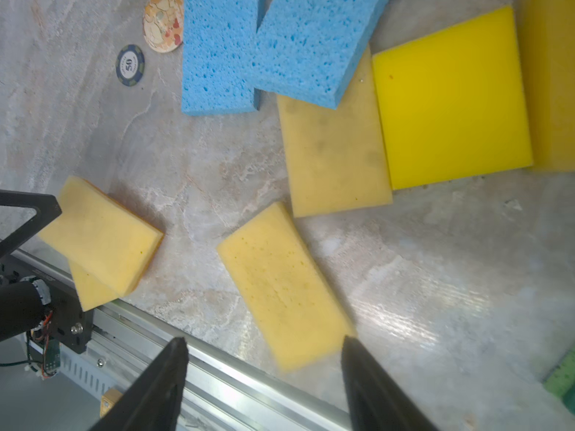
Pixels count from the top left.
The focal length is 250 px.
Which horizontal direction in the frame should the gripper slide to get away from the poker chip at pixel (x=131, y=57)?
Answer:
Right.
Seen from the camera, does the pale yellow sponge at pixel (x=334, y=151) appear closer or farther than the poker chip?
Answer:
Closer.
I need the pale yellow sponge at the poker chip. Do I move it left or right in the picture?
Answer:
Left.
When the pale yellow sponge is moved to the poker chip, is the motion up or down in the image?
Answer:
Up.
